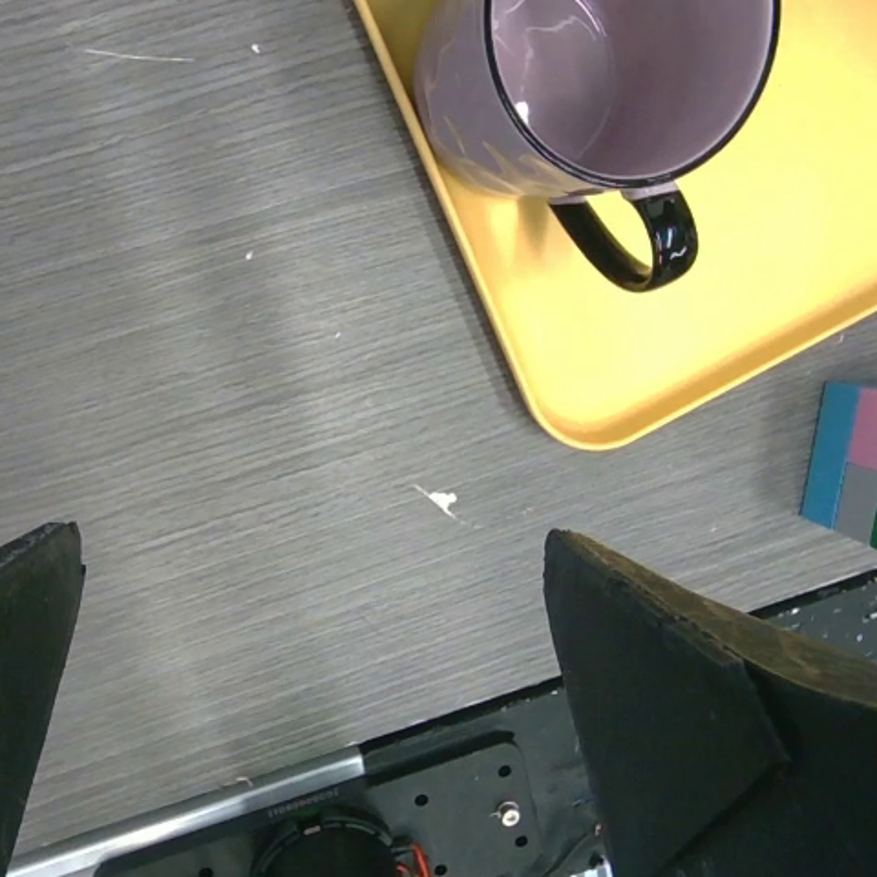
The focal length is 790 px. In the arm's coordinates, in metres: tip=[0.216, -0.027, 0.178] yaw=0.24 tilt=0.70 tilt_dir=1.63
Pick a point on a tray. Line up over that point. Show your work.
Tray: pixel (843, 200)
Spot straight below the gripper: (251, 409)
Error right in the image ≈ 0.249 m
Error up in the image ≈ 0.084 m
Image right, in the arm's axes = (cos(yaw), sin(yaw)) = (cos(0.24), sin(0.24)) = (0.971, 0.238)
Image up, in the arm's axes = (-sin(yaw), cos(yaw)) = (-0.238, 0.971)
Move = error right · image right + error up · image up = 0.249 · (0.971, 0.238) + 0.084 · (-0.238, 0.971) = (0.222, 0.141) m
New position = tip + move = (0.216, -0.027) + (0.222, 0.141) = (0.438, 0.114) m
Distance to move = √(0.222² + 0.141²) = 0.263 m
Already lined up (within 0.02 m)? 0.263 ≥ 0.02, so no
